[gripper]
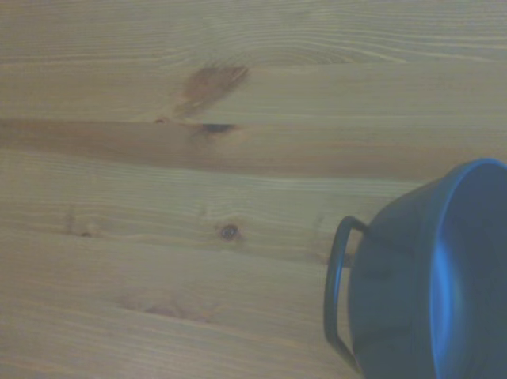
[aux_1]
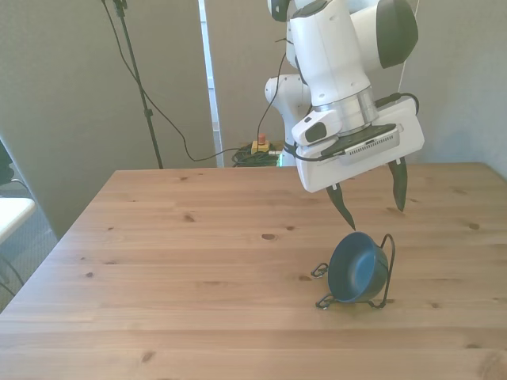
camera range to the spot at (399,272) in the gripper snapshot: 18 cm
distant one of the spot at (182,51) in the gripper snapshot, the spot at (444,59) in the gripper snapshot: the spot at (182,51) in the gripper snapshot
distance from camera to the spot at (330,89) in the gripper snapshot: 34 cm
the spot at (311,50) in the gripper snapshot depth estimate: 35 cm
